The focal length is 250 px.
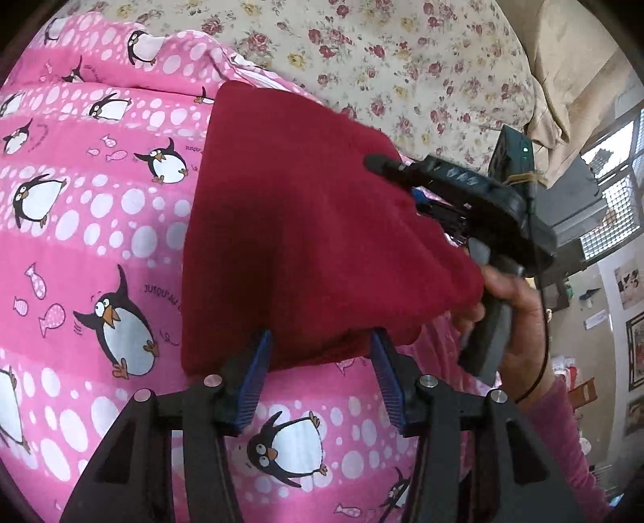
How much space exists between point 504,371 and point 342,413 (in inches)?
5.40

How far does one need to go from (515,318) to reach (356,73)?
0.351 m

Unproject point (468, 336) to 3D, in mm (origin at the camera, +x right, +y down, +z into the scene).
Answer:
(113, 52, 163)

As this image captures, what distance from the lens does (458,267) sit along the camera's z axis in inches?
5.25

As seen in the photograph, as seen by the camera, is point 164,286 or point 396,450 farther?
point 396,450

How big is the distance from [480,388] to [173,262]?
1.134 ft

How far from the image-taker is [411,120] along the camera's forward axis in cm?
33.7

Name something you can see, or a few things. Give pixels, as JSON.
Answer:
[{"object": "cream floral bedsheet", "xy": [402, 60]}, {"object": "window", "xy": [616, 193]}, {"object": "dark red knitted garment", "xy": [298, 225]}, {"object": "pink penguin blanket", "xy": [80, 225]}]

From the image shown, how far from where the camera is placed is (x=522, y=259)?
0.458 feet

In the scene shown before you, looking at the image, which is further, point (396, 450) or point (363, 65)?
point (363, 65)

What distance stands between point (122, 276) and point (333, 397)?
0.152 meters

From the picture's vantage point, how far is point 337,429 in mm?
140

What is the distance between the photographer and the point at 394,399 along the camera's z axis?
0.077 meters

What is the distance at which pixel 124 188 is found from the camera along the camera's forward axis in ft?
0.425

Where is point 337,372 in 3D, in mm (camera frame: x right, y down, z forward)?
(10, 70, 158)

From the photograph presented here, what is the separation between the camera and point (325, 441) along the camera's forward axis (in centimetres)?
13.2

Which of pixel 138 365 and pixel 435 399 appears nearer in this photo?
pixel 435 399

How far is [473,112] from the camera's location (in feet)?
1.266
